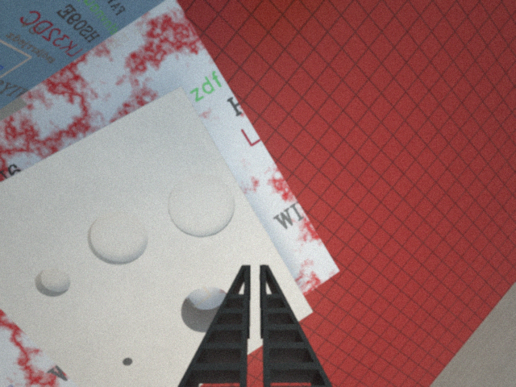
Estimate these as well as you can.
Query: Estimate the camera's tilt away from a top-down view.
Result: 15°
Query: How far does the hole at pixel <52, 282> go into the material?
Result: 0.6 centimetres
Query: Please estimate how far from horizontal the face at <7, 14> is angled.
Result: 90°
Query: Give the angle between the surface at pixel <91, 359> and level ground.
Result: 0°
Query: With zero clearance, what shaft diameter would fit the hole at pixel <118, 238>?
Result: 3.8 centimetres
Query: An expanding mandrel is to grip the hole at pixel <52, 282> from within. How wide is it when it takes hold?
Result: 2.0 centimetres
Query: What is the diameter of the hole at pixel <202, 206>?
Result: 4.6 centimetres
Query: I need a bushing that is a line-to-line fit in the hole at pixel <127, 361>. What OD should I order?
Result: 0.7 centimetres
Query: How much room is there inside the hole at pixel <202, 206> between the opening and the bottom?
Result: 0.3 centimetres
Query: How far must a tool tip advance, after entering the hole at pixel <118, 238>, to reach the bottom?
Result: 0.5 centimetres
